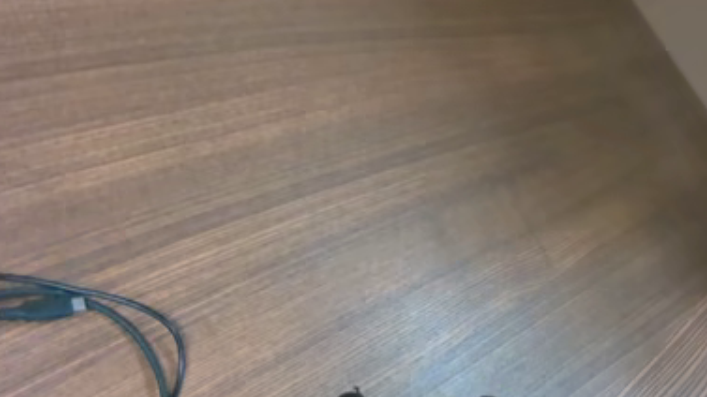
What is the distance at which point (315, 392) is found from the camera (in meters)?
0.40

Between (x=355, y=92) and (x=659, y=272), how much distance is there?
380 millimetres

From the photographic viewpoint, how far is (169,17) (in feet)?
1.58

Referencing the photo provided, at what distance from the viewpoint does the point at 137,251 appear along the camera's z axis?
393mm

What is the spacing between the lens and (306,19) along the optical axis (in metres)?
0.55

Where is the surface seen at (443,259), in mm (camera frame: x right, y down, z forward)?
(75, 50, 496)

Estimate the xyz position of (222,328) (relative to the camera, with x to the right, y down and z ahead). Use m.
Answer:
(-0.081, 0.082, 0.394)

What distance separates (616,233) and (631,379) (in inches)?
6.17

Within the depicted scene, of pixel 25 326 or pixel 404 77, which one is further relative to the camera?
pixel 404 77

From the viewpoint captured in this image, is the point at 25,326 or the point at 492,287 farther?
the point at 492,287

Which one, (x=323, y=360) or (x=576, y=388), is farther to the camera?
(x=576, y=388)

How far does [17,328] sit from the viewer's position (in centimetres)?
34.7

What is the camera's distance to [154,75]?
1.490ft

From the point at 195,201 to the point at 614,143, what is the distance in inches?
19.46

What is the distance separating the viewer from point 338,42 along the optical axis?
0.55m

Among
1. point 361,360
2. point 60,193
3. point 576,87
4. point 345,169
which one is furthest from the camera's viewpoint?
point 576,87

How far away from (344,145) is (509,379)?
0.23 meters

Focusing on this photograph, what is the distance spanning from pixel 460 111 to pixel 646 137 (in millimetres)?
299

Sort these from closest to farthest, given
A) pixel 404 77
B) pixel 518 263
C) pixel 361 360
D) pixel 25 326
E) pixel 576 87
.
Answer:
pixel 25 326
pixel 361 360
pixel 518 263
pixel 404 77
pixel 576 87

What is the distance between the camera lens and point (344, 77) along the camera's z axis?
0.54 metres

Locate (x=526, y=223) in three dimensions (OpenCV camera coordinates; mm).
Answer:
(164, 24, 560)

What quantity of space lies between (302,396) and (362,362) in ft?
0.17

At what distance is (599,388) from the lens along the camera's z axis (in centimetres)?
51.1
